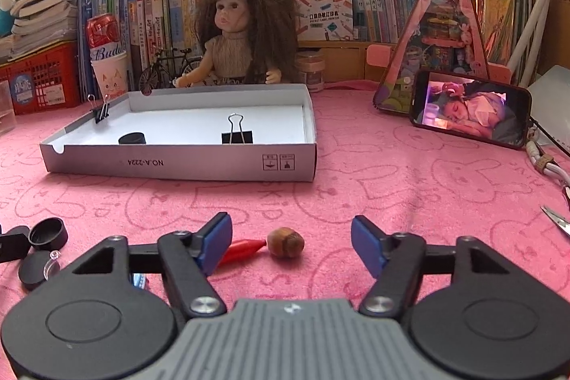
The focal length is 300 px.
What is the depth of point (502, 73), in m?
0.359
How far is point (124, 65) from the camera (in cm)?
52.7
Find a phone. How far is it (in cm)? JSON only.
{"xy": [461, 105], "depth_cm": 35.4}
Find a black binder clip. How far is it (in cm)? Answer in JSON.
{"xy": [101, 112], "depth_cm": 37.3}
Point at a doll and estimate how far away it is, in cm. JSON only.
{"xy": [244, 27], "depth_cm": 47.9}
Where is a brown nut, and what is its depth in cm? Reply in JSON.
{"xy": [285, 243], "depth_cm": 17.2}
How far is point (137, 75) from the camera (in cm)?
59.5
